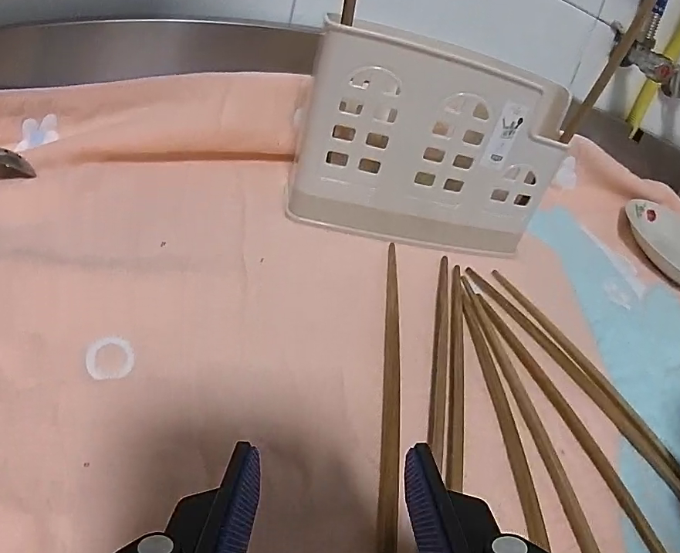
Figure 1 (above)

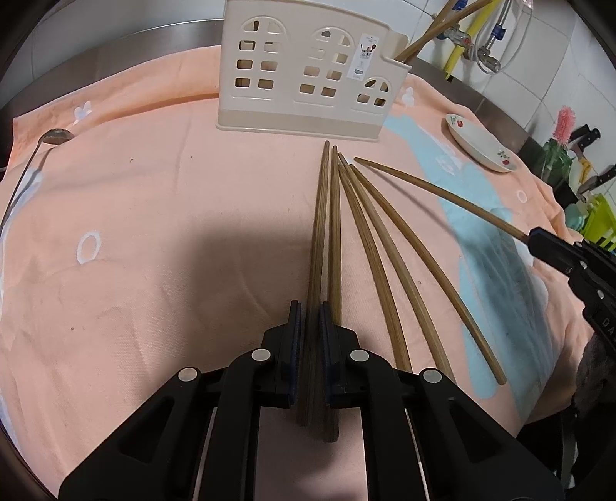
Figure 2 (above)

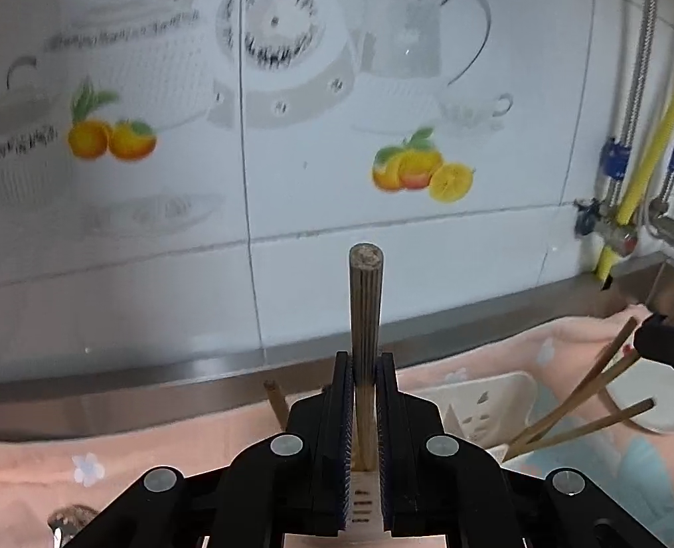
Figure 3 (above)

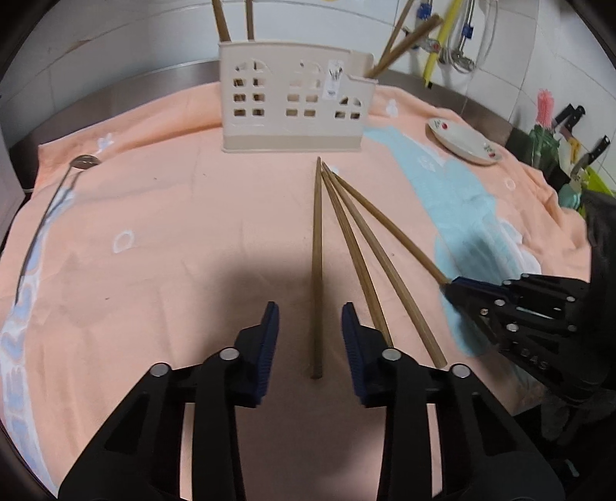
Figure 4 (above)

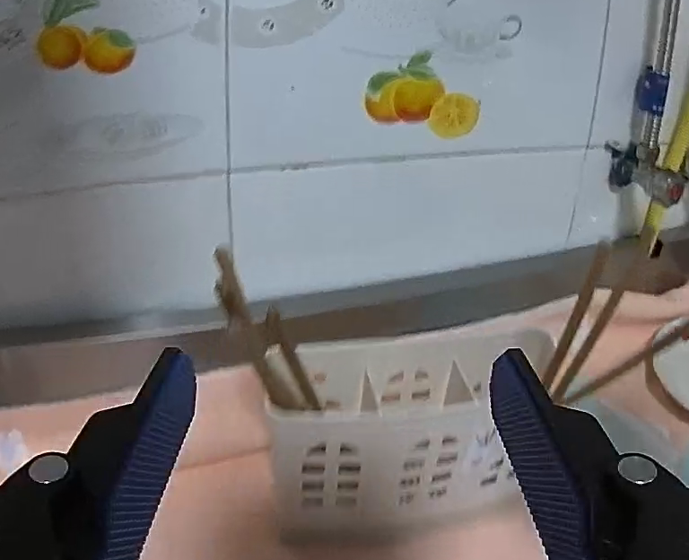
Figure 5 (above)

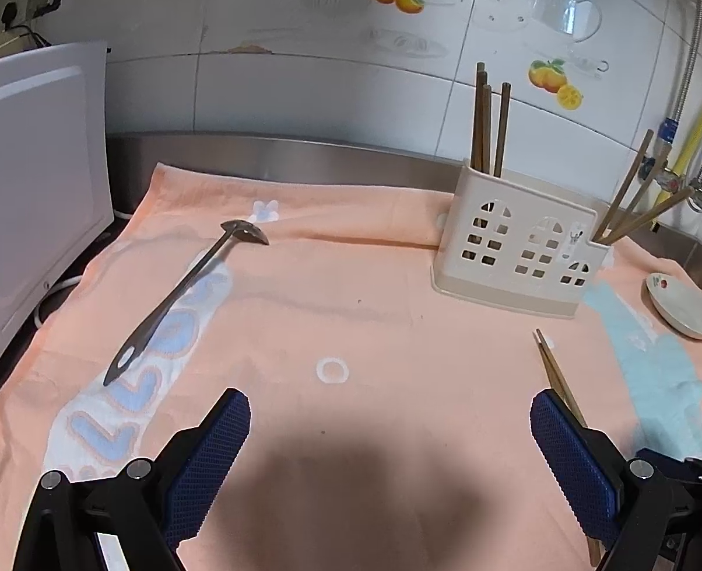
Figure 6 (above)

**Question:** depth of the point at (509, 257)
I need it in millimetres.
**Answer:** 352

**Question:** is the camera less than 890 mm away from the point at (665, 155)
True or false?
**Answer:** true

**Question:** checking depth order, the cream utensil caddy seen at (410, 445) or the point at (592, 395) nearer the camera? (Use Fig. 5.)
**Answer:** cream utensil caddy seen at (410, 445)

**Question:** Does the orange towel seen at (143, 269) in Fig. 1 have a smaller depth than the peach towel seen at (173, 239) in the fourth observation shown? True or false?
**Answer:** false

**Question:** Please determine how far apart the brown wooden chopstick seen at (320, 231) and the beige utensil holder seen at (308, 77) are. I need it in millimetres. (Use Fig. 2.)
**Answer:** 147

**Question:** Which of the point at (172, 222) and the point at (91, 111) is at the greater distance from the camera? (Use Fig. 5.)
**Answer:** point at (172, 222)

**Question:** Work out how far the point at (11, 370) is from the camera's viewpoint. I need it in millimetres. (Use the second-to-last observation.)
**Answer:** 366

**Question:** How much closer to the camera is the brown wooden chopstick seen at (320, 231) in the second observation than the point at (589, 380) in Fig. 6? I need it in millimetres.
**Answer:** 139

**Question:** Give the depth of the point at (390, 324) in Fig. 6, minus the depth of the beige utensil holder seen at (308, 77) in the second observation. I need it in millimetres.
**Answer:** 156

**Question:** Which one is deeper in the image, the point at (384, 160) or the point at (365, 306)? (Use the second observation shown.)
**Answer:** point at (384, 160)

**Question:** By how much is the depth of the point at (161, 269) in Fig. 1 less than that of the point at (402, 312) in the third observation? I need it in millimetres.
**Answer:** 142

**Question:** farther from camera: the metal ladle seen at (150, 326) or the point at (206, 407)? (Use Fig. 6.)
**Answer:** metal ladle seen at (150, 326)

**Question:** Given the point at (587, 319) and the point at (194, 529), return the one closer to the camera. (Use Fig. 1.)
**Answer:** point at (194, 529)

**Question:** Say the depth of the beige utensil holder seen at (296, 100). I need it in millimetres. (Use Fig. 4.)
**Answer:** 237

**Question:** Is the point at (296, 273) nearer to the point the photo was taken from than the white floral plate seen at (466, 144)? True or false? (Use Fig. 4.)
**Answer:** true

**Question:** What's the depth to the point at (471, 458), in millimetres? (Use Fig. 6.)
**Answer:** 225

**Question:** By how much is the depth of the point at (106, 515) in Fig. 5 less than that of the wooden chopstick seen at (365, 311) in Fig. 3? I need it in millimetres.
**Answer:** 27

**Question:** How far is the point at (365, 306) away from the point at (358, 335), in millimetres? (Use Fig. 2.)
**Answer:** 20

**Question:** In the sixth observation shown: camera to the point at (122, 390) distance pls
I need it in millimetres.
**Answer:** 227

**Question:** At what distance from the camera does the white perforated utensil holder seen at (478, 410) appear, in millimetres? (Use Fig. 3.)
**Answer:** 319

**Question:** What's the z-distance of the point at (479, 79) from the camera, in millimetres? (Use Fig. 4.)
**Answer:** 406

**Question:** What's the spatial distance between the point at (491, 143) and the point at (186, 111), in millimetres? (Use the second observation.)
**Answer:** 591

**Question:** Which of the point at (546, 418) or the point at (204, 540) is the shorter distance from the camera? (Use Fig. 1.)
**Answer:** point at (204, 540)

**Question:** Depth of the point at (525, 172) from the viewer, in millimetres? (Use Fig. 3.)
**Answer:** 362

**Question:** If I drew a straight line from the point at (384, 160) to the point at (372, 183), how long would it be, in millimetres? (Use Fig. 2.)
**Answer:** 54

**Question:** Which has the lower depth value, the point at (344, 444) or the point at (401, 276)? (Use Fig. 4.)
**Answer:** point at (344, 444)

